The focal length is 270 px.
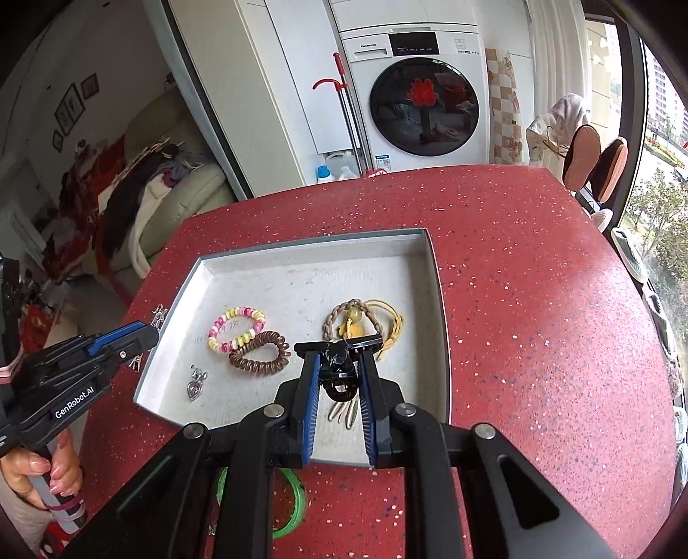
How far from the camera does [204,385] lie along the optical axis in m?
0.233

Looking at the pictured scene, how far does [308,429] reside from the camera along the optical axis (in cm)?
7.0

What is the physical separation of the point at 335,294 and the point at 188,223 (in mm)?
435

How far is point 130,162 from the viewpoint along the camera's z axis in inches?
34.86

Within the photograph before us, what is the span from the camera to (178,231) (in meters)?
0.498

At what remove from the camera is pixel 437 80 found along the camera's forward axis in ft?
2.536

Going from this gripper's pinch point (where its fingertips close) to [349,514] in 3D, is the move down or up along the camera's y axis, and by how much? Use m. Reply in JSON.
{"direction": "down", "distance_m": 0.120}

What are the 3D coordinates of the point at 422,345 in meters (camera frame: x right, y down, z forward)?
(0.071, 0.043, 0.207)

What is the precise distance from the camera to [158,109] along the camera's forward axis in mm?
1014

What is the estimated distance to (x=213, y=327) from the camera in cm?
26.4

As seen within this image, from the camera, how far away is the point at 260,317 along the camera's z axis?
0.831 ft

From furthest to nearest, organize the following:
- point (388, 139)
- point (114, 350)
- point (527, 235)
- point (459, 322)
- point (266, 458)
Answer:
point (388, 139)
point (527, 235)
point (459, 322)
point (114, 350)
point (266, 458)

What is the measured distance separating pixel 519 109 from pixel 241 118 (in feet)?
4.108

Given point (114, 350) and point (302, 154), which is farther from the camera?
point (302, 154)

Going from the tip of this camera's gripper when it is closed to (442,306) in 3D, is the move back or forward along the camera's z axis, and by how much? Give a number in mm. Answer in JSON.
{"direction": "forward", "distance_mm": 58}

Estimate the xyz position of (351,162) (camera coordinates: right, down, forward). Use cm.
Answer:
(7.7, -66.9, 122.9)

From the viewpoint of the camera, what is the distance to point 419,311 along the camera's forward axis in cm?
22.9

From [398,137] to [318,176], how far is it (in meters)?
0.424

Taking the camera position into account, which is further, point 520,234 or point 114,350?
point 520,234

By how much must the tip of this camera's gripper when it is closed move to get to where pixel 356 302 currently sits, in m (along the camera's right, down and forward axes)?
(0.016, -0.029, 0.104)

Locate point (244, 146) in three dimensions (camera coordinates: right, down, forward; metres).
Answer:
(-0.377, -0.601, 0.915)

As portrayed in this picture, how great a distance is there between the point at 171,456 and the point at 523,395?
221 millimetres

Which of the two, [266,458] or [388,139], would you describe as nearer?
[266,458]

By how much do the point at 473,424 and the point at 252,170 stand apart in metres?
1.153

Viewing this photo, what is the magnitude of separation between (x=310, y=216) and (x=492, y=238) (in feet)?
0.819

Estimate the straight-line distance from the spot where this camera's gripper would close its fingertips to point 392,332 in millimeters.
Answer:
99

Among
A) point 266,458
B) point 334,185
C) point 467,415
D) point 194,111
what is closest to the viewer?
point 266,458
